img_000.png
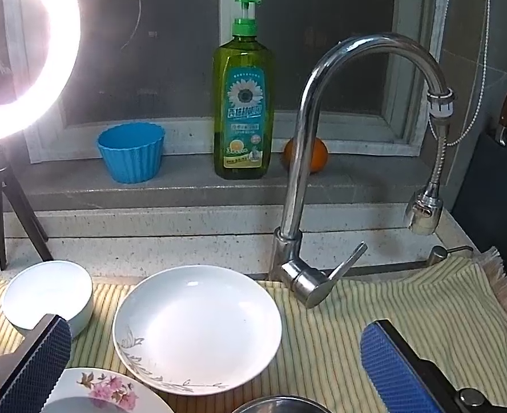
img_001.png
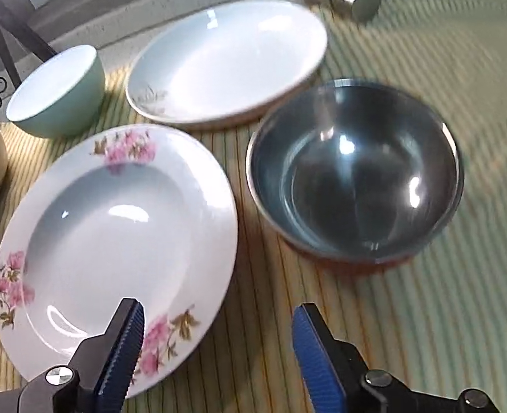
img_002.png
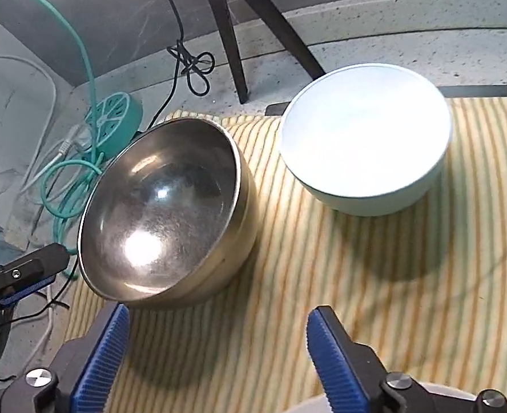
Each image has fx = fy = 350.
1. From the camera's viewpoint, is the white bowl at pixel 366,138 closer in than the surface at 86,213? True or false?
True.
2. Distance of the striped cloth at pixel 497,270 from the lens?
About 17.7 cm.
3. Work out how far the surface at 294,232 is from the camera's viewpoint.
About 25.3 cm.
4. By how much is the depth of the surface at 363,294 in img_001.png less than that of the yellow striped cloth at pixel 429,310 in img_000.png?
22.4 cm.
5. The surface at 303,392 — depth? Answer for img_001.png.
About 16.9 cm.
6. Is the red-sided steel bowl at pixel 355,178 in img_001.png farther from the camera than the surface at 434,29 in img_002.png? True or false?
False.
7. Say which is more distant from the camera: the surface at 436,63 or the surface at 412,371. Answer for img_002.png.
The surface at 436,63.
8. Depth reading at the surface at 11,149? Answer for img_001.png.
About 34.6 cm.
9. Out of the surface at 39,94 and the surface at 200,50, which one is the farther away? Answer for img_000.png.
The surface at 200,50.
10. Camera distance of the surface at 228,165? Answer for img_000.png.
About 54.3 cm.
